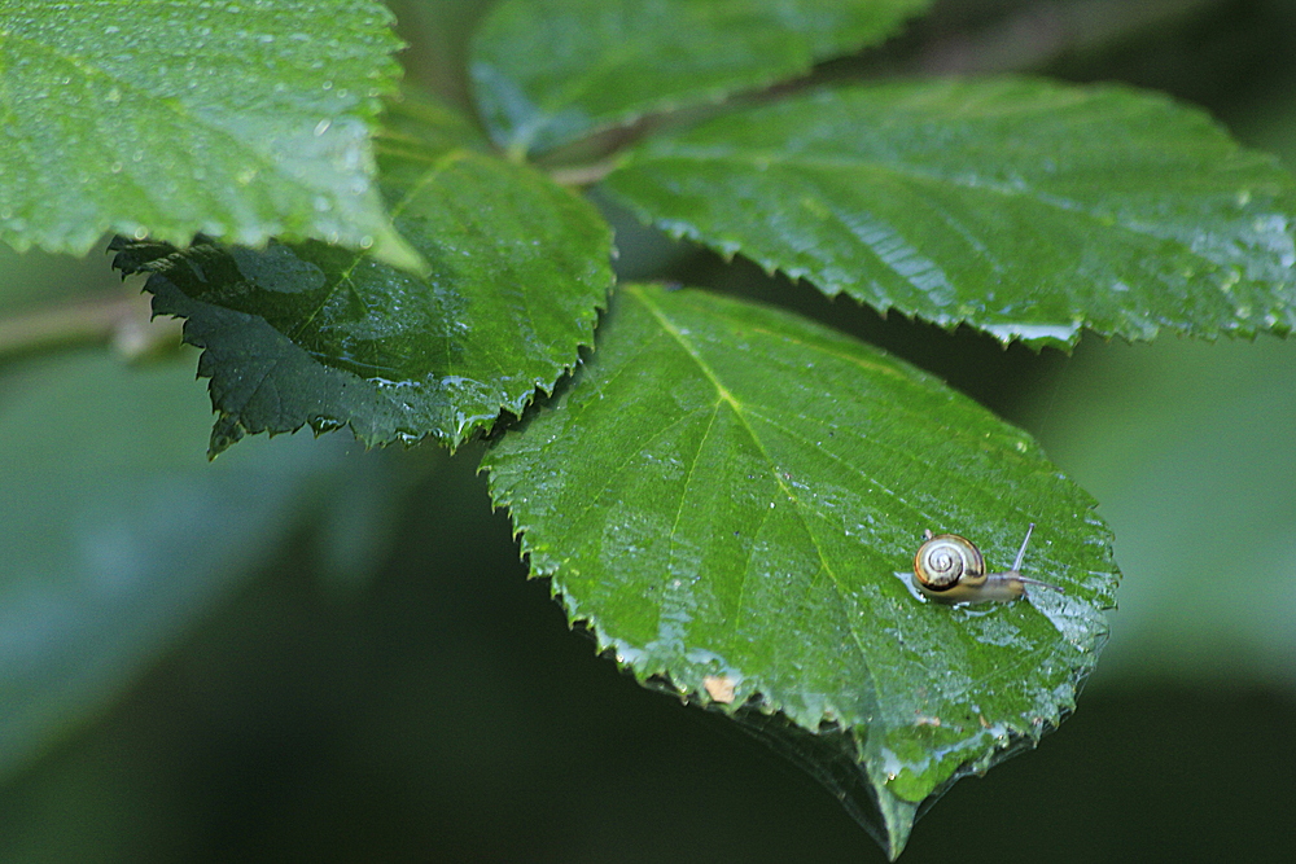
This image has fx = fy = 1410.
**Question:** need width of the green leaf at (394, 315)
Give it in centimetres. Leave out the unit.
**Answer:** 4.4

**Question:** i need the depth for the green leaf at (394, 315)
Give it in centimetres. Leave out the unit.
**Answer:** 14.8

